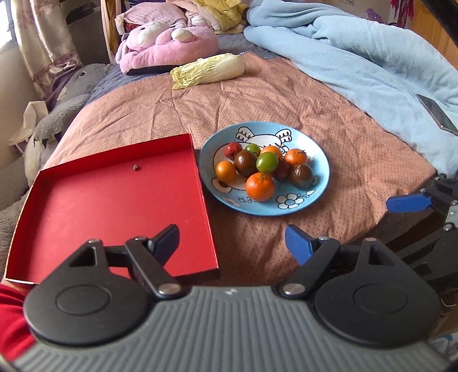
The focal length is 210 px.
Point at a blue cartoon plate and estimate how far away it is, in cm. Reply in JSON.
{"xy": [288, 199], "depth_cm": 29.7}
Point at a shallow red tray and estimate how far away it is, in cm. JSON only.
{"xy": [78, 200], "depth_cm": 29.1}
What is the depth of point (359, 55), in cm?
48.9
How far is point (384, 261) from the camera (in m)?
0.068
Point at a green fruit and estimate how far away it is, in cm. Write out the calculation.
Position in the image: (268, 160)
Opposite edges: (257, 160), (278, 165)
Apparent span = sqrt((278 - 257)^2 + (165 - 160)^2) = 22 px
Physical span ≈ 3.1 cm
Distance = focal length * physical span / apparent span = 210 * 3.1 / 22 = 29.6 cm
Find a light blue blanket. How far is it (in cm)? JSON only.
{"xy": [350, 43], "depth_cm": 47.5}
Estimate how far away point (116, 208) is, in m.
0.283
